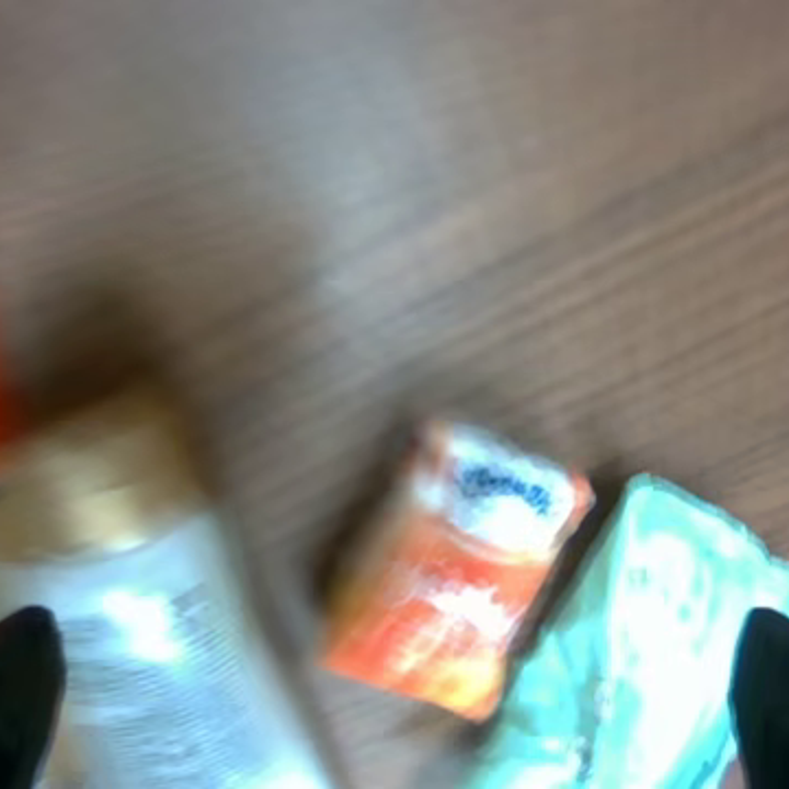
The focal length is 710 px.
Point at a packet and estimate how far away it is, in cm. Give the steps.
Pixel: (478, 518)
Edge pixels: (393, 691), (509, 448)
Span in the image = √((509 − 393)² + (691 − 448)²) = 269 px
Real span ≈ 7.0 cm
Distance = focal length × real span / span in the image = 710 × 7.0 / 269 = 18.5 cm
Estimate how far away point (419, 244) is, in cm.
19.5
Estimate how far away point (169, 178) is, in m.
0.183
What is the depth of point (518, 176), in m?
0.196
